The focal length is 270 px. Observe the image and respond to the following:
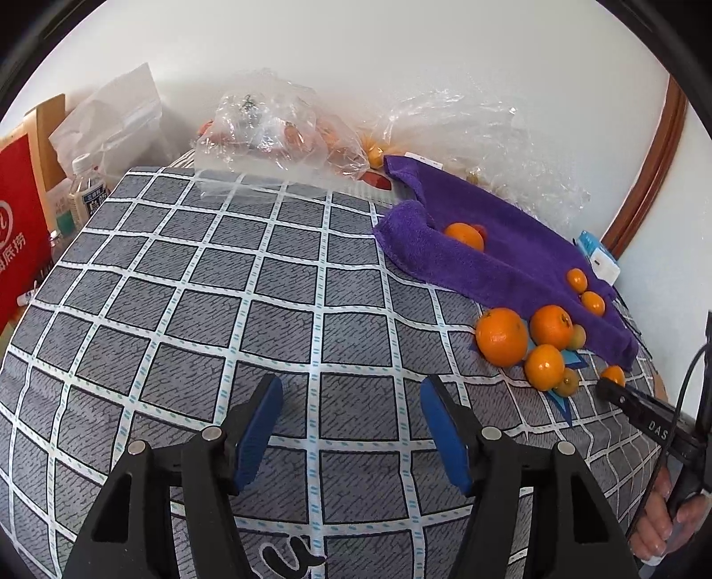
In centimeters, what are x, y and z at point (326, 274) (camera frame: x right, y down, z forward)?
(-1.6, -2.2, 17.5)

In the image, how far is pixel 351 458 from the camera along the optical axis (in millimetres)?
105

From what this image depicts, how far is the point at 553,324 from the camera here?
17.6 cm

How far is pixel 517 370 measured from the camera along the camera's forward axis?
0.546ft

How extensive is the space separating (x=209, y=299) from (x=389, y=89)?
43.0 cm

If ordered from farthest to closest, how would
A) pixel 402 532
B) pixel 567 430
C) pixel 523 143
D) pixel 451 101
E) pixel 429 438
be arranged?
pixel 523 143 > pixel 451 101 > pixel 567 430 > pixel 429 438 > pixel 402 532

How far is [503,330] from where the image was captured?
0.500 ft

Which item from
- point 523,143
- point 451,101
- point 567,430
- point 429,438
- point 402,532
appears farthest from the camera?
point 523,143

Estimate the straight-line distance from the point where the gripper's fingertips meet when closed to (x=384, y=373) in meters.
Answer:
0.018

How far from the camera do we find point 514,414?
0.453ft

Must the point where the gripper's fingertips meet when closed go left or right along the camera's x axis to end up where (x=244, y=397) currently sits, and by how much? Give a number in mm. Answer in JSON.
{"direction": "left", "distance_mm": 47}

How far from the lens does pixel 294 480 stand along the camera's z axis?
3.63 inches

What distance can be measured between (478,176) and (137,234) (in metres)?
0.459

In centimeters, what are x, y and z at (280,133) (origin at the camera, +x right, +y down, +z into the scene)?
(-7.6, -18.7, 24.3)

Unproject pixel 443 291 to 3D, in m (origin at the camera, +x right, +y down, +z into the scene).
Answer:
(0.070, -0.013, 0.199)

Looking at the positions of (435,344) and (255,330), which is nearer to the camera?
(255,330)

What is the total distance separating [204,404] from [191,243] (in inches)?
4.51

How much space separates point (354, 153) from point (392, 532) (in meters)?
0.286

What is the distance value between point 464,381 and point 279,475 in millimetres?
113

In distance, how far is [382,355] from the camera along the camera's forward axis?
0.143 metres

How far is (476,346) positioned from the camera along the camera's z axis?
16.8 centimetres

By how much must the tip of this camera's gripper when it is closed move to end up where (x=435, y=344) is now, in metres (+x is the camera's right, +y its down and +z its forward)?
(0.053, -0.013, 0.033)

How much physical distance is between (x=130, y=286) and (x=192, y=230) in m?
0.064

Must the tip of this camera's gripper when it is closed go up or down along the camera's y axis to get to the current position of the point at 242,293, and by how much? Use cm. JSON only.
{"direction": "up", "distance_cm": 4.4}

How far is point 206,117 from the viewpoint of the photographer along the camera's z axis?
1.154ft

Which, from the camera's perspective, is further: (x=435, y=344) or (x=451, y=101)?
(x=451, y=101)

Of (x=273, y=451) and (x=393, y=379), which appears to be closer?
(x=273, y=451)
